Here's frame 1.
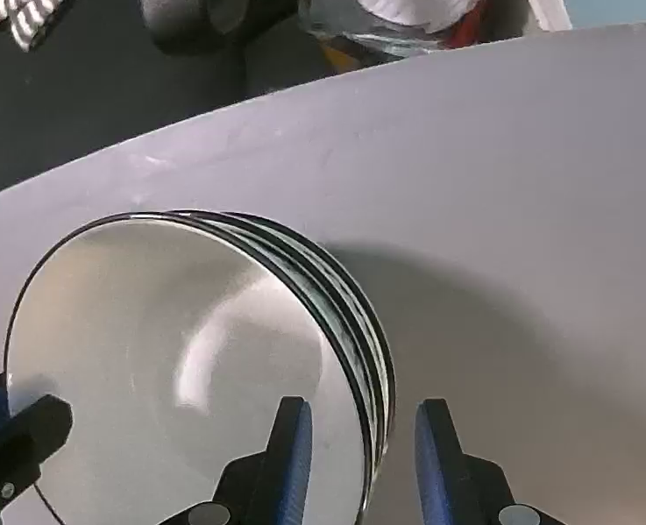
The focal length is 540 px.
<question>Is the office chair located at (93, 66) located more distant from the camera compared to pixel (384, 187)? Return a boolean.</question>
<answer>true</answer>
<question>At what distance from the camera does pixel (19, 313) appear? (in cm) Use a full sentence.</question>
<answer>The depth of pixel (19, 313) is 13.3 cm.</answer>
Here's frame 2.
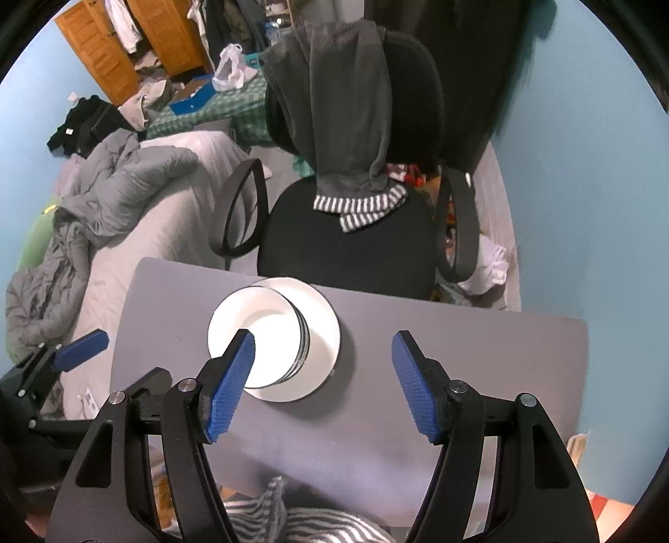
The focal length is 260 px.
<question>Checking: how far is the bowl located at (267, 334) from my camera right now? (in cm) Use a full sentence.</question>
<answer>The photo places the bowl located at (267, 334) at a depth of 26.9 cm.</answer>
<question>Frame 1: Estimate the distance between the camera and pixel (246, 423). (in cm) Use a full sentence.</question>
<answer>As far as I can tell, pixel (246, 423) is 18.3 cm from the camera.</answer>
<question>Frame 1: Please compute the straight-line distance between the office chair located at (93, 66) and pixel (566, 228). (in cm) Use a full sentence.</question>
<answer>The direct distance between the office chair located at (93, 66) and pixel (566, 228) works out to 47.3 cm.</answer>
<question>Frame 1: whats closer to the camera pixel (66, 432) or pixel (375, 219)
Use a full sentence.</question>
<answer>The nearer to the camera, of pixel (66, 432) and pixel (375, 219), is pixel (66, 432).</answer>
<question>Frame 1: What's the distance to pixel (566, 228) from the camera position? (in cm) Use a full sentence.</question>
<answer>The camera's distance to pixel (566, 228) comes out to 18.9 cm.</answer>
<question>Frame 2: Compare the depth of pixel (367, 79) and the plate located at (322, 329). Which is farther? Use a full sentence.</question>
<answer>Comparing pixel (367, 79) with the plate located at (322, 329), the object at greater depth is pixel (367, 79).</answer>
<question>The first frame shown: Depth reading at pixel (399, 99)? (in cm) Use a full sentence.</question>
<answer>Looking through the camera, pixel (399, 99) is about 20.0 cm away.</answer>
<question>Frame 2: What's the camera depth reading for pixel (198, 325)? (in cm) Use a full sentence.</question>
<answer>The distance from the camera to pixel (198, 325) is 40.1 cm.</answer>
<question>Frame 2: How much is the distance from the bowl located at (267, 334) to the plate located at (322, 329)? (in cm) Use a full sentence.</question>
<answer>The segment joining the bowl located at (267, 334) and the plate located at (322, 329) has a length of 8.4 cm.</answer>
